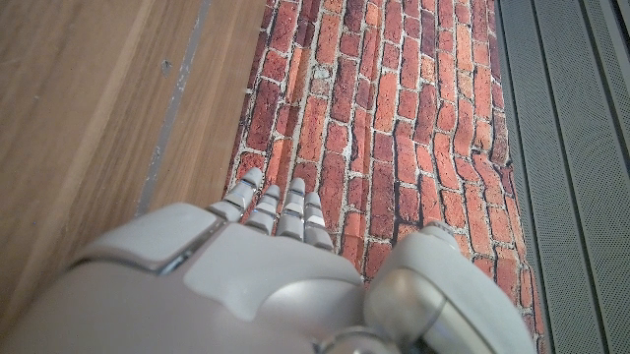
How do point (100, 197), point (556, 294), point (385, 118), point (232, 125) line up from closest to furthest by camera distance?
point (100, 197), point (232, 125), point (385, 118), point (556, 294)

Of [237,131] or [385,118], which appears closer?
[237,131]

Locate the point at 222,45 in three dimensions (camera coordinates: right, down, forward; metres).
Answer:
(-0.165, -0.220, 0.375)

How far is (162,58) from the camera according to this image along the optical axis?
0.741 ft

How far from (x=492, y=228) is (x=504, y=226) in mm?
42

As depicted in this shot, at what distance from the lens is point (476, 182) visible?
644mm

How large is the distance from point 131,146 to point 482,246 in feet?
2.392

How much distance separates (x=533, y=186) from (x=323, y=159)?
1.380 metres

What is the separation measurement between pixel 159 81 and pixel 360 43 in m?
0.632

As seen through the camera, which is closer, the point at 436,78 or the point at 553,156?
the point at 436,78

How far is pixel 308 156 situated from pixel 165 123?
0.355 meters

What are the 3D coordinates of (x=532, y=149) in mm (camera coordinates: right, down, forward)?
(1243, -188, 1277)

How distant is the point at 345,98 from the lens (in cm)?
63.6

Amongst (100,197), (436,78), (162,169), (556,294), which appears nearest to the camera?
(100,197)

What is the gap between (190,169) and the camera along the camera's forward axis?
322 millimetres

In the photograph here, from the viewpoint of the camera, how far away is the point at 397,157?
2.040 ft

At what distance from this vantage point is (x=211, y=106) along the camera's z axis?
0.365 metres

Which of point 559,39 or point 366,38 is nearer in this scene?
point 366,38

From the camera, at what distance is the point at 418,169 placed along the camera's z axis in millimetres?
625

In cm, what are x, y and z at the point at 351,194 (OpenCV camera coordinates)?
(8.5, 2.2, 56.4)

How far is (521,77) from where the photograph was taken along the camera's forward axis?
139.6 cm

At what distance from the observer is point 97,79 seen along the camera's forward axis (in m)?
0.159

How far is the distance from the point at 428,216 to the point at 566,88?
1364mm
